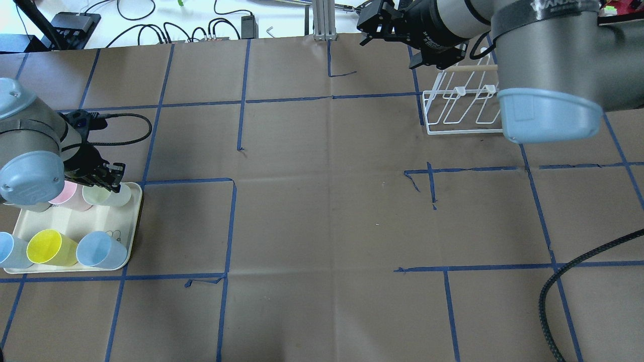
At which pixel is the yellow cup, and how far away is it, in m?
(46, 246), 0.800 m
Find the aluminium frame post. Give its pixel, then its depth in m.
(324, 16), 0.991 m
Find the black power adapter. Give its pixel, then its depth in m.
(250, 28), 1.194 m
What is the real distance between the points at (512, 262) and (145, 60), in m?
1.156
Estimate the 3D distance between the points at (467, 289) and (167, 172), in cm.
77.3
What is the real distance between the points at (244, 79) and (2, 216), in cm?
71.5
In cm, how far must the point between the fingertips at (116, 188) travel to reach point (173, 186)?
12.8
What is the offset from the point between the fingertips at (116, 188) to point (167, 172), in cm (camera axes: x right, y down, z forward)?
7.6, -3.8, 9.5
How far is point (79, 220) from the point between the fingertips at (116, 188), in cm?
15.7
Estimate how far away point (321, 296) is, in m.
0.767
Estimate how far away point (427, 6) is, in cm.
39.2
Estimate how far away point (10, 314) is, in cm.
78.8
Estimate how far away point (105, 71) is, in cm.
108.2
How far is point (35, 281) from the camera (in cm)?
81.2
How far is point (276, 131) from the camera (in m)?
0.946
